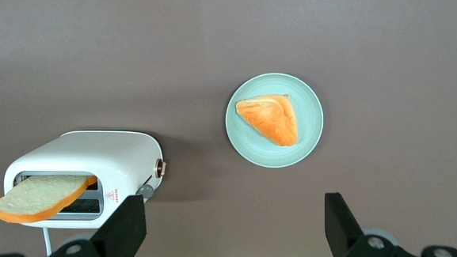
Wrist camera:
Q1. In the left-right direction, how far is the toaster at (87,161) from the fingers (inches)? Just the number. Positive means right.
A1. -10.8

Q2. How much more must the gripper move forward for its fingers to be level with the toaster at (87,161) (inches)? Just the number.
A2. 13.2

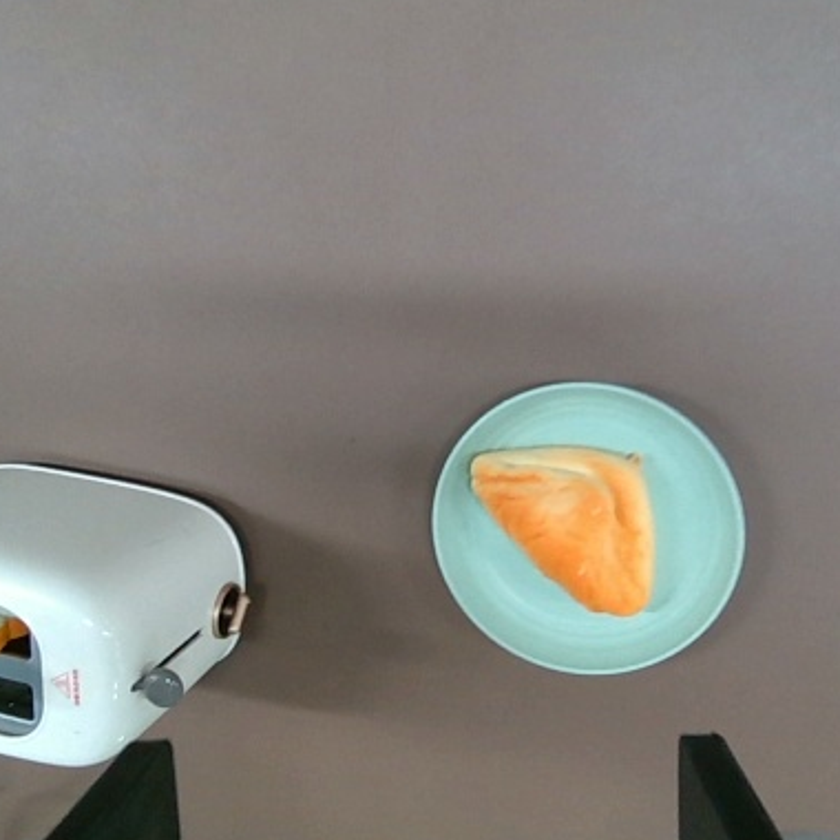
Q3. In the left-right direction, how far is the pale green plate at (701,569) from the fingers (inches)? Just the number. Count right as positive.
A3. 5.7

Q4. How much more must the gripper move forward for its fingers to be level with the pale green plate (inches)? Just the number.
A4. 15.2

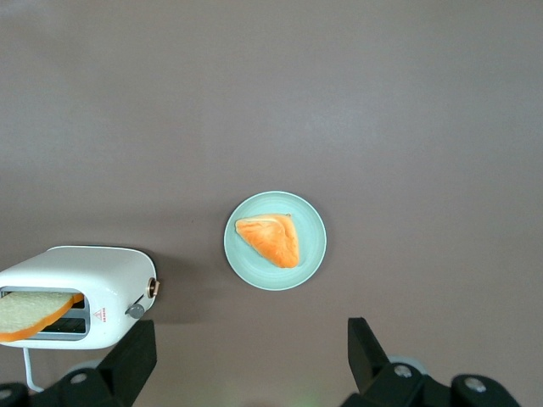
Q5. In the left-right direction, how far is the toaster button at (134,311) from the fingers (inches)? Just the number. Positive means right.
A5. -8.7

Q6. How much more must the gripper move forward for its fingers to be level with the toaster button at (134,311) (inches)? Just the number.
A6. 13.9

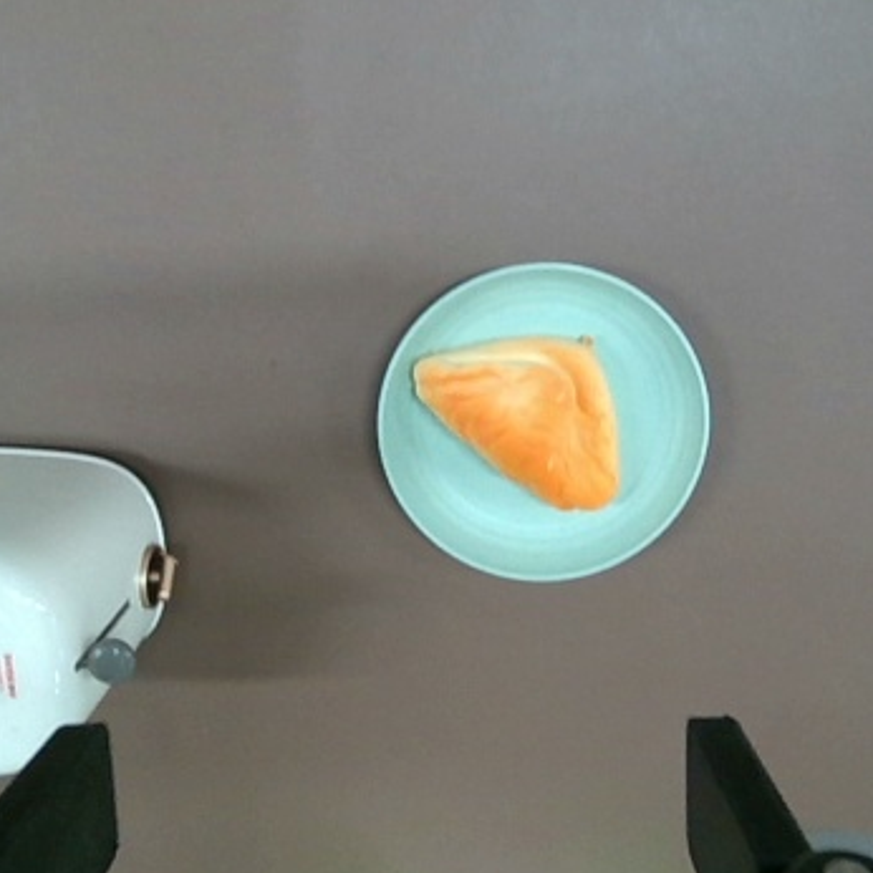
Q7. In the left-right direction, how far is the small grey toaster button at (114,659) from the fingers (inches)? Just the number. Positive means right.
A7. -6.8

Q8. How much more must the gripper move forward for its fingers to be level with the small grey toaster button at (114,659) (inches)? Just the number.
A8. 12.8

